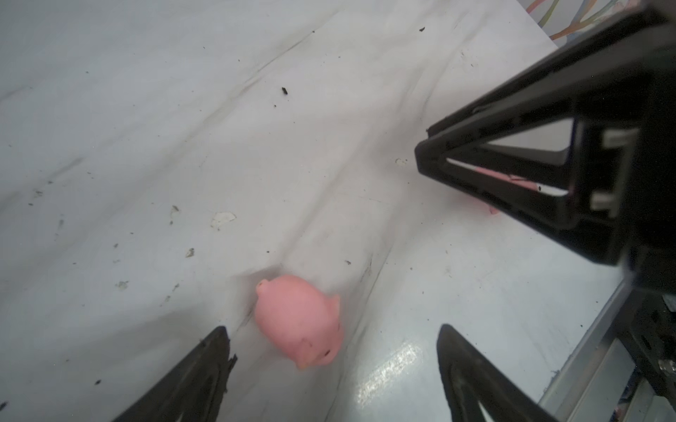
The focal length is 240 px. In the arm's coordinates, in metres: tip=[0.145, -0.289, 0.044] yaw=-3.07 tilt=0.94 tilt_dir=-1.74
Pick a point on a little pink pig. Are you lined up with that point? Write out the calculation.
Little pink pig: pixel (296, 314)
Where the gripper would land if lowered straight down: (322, 339)
Offset right in the image ≈ -0.012 m
Offset up in the image ≈ 0.010 m
Image right, in the arm's axes = (cos(yaw), sin(yaw)) = (cos(-3.07), sin(-3.07)) = (-0.997, -0.072)
Image up, in the arm's axes = (-sin(yaw), cos(yaw)) = (0.072, -0.997)
Move = offset right × image right + offset up × image up = -0.012 × (-0.997, -0.072) + 0.010 × (0.072, -0.997) = (0.013, -0.009) m
New position = tip + move = (0.145, -0.289) + (0.013, -0.009) = (0.158, -0.298) m
Length of the move = √(0.013² + (-0.009)²) = 0.016 m
Lined up (within 0.02 m)? 0.016 < 0.02, so yes
